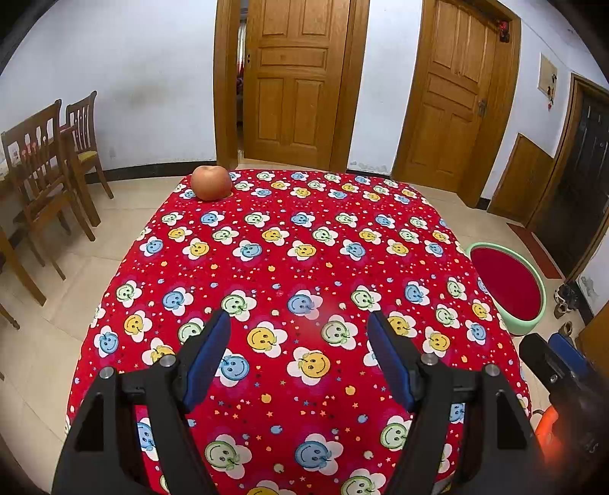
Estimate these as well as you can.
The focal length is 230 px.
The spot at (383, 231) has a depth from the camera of 36.5 centimetres.
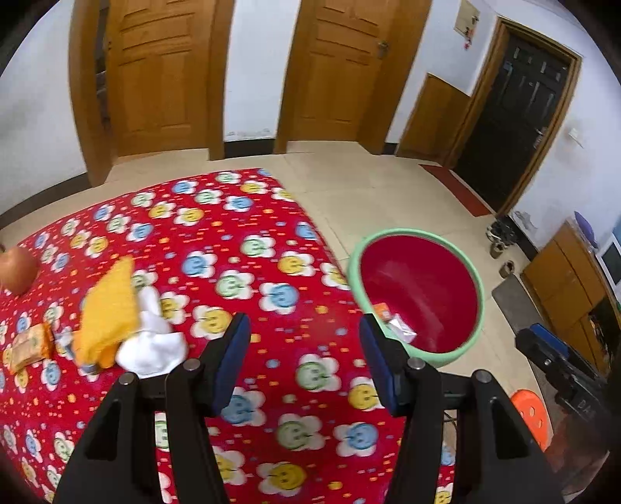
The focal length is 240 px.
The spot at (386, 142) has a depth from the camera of 184.9 centimetres.
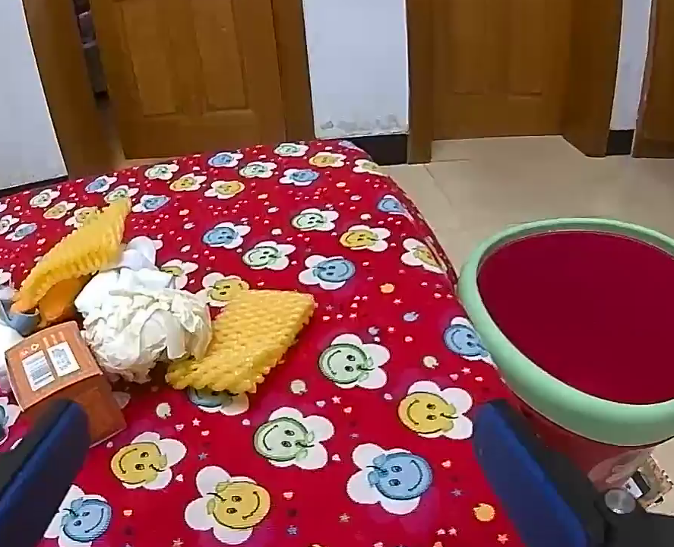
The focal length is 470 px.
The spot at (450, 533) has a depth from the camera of 17.2 centimetres.
